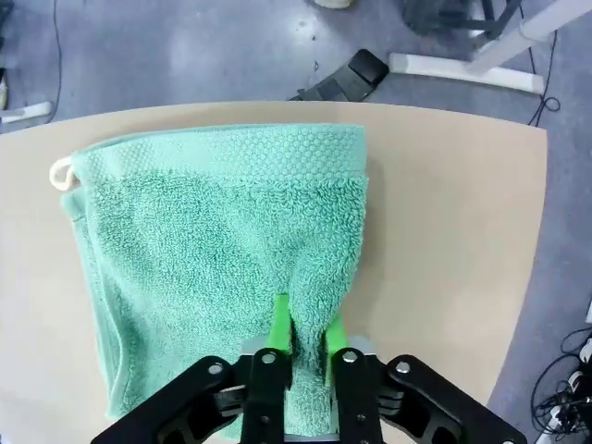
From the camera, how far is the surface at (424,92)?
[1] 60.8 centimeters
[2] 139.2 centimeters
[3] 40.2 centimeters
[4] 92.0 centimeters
[4]

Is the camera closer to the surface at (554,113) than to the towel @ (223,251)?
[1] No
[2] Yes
[1]

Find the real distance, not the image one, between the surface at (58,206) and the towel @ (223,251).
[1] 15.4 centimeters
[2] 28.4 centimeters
[1]

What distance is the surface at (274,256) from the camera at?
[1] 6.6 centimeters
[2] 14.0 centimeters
[2]

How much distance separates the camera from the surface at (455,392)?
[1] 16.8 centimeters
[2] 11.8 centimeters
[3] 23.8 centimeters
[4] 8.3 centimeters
[4]

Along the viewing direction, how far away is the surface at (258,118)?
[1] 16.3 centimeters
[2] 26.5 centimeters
[1]

